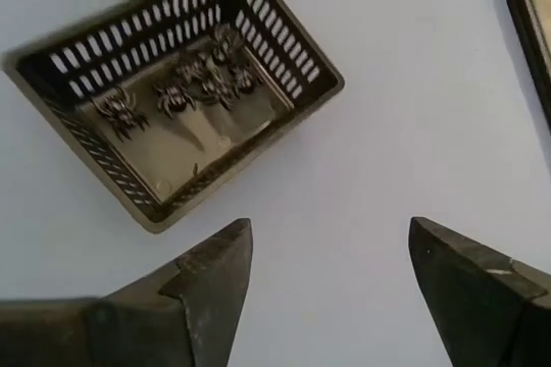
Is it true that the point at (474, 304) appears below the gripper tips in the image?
Yep
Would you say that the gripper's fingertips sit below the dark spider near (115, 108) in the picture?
Yep
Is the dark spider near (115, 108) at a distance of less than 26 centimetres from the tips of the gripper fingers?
Yep
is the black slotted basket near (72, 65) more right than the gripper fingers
Nope
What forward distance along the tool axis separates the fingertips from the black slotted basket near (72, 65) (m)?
0.102 metres
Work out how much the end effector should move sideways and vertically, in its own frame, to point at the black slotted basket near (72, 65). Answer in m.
Left by 0.139 metres, up by 0.052 metres
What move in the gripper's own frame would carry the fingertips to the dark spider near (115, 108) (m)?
Left by 0.132 metres, up by 0.025 metres, forward by 0.126 metres
